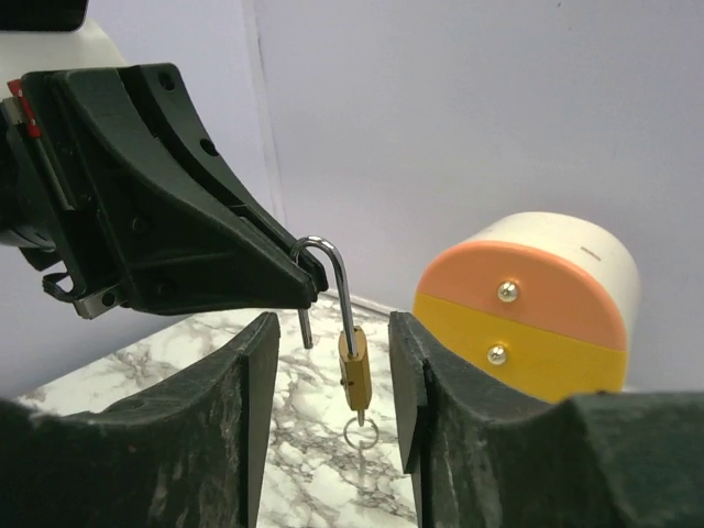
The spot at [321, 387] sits 62.1 cm from the camera.
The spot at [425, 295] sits 50.7 cm from the camera.
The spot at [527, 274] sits 42.6 cm from the camera.
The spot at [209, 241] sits 17.3 cm from the camera.
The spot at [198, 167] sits 17.9 cm from the camera.
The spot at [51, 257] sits 23.5 cm from the camera.
